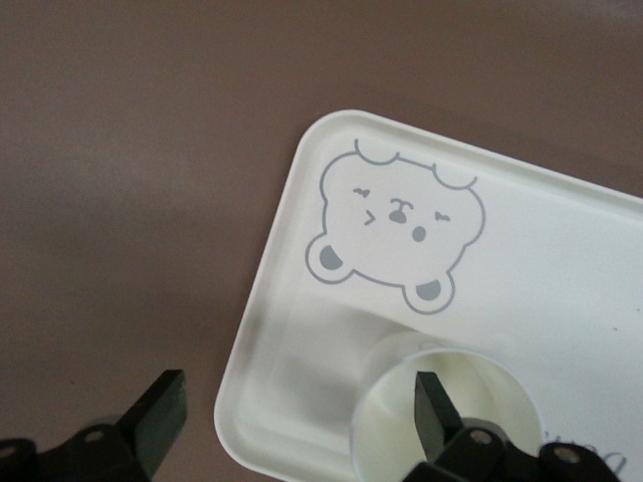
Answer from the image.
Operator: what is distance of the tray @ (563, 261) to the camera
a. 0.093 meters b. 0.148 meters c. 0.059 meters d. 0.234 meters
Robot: d. 0.234 meters
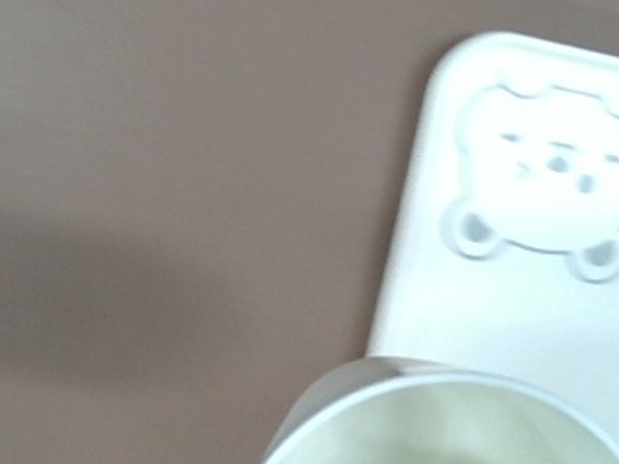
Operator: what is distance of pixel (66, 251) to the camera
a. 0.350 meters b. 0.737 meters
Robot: a. 0.350 meters
